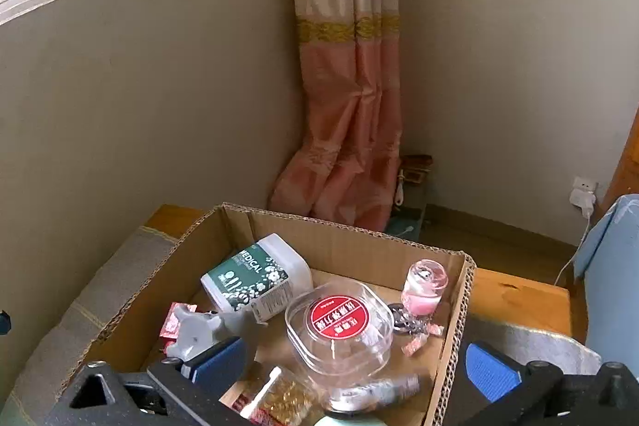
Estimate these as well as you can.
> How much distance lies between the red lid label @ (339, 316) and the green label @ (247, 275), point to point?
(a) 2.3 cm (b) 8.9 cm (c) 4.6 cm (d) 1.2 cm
b
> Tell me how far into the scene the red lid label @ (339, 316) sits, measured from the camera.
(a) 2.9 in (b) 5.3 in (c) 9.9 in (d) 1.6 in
c
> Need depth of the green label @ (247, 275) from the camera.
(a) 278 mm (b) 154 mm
a
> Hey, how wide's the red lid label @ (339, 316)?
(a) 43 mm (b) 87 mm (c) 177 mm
a
